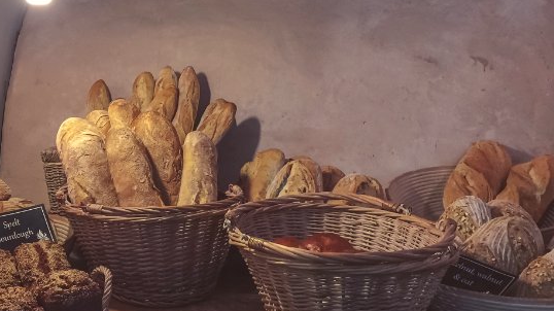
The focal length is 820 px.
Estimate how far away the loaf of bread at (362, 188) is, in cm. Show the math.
Opposite edges: (332, 187), (386, 195)
Real size ≈ 13.3 cm
Apparent size = √((386 - 332)² + (195 - 187)²) = 55 px
Depth = focal length × real size / apparent size = 820 × 13.3 / 55 = 198.3 cm
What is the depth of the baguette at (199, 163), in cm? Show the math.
Opposite edges: (200, 130), (195, 205)
Real size ≈ 17.4 cm
Apparent size = √((200 - 195)² + (205 - 130)²) = 75 px
Depth = focal length × real size / apparent size = 820 × 17.4 / 75 = 190.2 cm
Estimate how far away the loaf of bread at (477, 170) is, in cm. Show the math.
Opposite edges: (491, 140), (446, 207)
Real size ≈ 21.3 cm
Apparent size = √((491 - 446)² + (207 - 140)²) = 81 px
Depth = focal length × real size / apparent size = 820 × 21.3 / 81 = 215.6 cm
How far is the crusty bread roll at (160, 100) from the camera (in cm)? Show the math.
Opposite edges: (173, 84), (159, 114)
Real size ≈ 9.4 cm
Apparent size = √((173 - 159)² + (114 - 84)²) = 33 px
Depth = focal length × real size / apparent size = 820 × 9.4 / 33 = 233.6 cm
